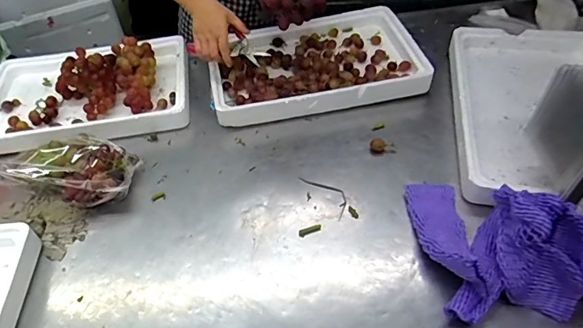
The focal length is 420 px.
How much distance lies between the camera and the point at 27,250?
2.316 feet

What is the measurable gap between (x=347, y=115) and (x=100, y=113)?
578mm

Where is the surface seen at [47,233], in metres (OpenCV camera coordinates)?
(-0.462, 0.131, 0.768)

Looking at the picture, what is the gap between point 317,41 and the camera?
1145 mm

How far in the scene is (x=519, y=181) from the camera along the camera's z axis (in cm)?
79.5

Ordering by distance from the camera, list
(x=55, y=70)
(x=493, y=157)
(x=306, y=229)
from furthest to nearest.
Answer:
(x=55, y=70), (x=493, y=157), (x=306, y=229)

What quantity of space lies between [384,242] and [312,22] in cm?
66.5

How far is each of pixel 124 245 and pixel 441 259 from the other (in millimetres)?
537

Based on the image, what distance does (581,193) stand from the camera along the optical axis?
0.627 meters

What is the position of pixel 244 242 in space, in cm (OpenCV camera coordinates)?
(-8.3, 13.8, 73.8)

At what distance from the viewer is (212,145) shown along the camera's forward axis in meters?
0.927

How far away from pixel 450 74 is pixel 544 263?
1.743ft

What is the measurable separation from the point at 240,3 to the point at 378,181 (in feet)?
2.133

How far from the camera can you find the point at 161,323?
0.633 meters

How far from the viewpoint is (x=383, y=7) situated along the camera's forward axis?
119.2 cm

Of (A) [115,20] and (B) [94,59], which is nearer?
(B) [94,59]

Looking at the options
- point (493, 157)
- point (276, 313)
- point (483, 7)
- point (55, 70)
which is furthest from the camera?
point (483, 7)

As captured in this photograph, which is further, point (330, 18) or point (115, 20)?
point (115, 20)

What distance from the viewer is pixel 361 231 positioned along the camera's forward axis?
743 millimetres

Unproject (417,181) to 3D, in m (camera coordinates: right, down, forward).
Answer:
(0.237, 0.033, 0.819)

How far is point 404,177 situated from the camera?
0.825 m

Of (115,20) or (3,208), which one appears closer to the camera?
(3,208)

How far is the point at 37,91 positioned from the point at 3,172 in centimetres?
44.4
